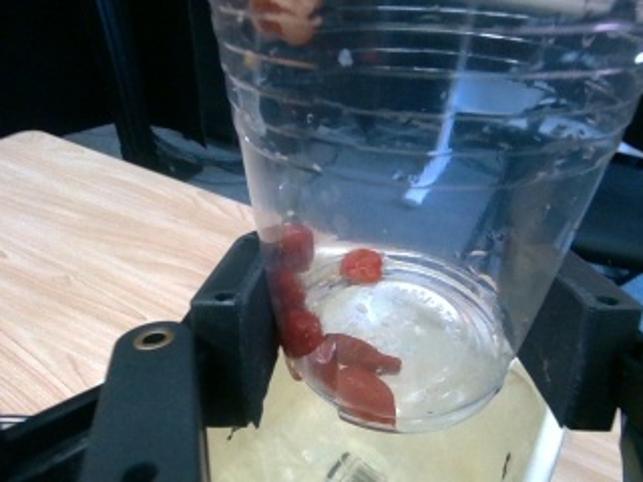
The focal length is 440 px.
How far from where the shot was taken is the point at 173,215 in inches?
20.29

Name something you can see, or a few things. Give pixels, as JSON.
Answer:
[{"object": "clear plastic cup", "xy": [426, 129]}]

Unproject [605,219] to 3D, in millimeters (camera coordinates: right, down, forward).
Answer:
(572, -43, 839)

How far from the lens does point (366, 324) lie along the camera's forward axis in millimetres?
74

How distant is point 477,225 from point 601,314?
0.088 ft

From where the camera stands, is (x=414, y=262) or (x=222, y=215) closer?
(x=414, y=262)

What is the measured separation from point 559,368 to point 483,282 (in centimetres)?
2.5

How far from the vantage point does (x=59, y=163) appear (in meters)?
0.598

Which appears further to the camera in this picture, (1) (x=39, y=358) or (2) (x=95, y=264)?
(2) (x=95, y=264)

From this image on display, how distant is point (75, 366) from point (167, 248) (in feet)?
0.495

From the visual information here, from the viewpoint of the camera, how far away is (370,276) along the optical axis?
0.069m

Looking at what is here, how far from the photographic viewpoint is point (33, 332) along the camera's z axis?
1.250 ft

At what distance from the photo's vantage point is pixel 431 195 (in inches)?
2.35

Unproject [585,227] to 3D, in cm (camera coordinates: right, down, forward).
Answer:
(51.5, -2.6, 81.7)

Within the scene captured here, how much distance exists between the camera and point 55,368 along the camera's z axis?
0.354m

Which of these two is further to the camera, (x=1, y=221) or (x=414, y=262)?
(x=1, y=221)

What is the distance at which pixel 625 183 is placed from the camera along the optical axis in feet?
3.133
